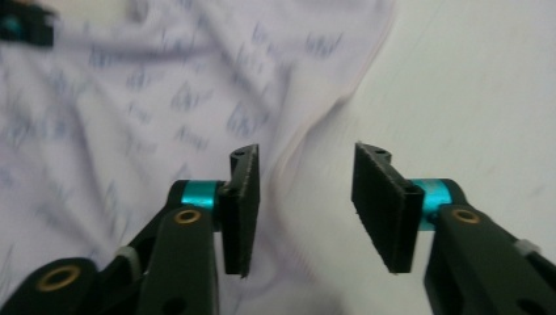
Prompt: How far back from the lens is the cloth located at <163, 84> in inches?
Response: Looks like 9.3in.

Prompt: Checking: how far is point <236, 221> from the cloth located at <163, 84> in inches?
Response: The distance is about 7.8in.

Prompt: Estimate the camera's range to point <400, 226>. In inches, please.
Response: Somewhere near 2.9in.

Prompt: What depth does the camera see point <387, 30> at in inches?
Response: Maybe 9.8in.

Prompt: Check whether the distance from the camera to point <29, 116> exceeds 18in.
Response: no

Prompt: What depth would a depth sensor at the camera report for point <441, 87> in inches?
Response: 8.1in from the camera.

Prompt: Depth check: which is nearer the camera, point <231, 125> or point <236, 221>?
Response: That's point <236, 221>.

